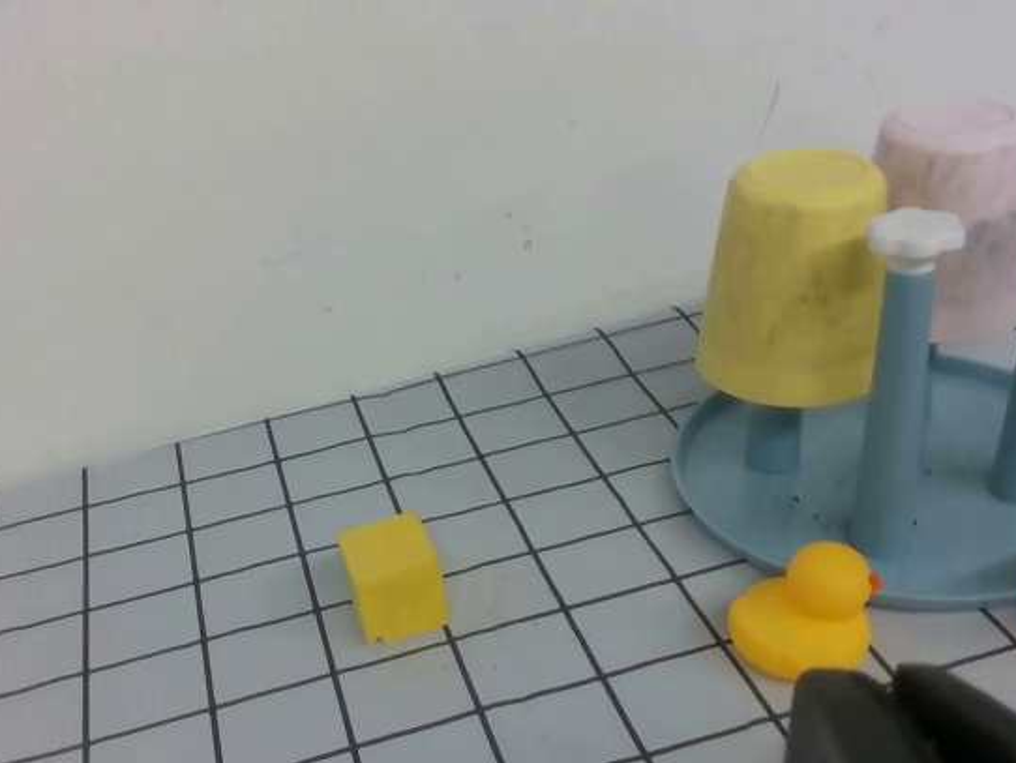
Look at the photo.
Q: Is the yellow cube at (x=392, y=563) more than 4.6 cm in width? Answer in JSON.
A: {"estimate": false}
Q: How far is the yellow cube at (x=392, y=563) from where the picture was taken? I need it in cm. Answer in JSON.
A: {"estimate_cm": 45.1}
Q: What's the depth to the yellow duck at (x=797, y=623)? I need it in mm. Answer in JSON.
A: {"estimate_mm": 406}
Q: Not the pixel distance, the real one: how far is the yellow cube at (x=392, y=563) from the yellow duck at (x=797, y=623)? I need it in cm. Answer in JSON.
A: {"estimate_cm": 15.3}
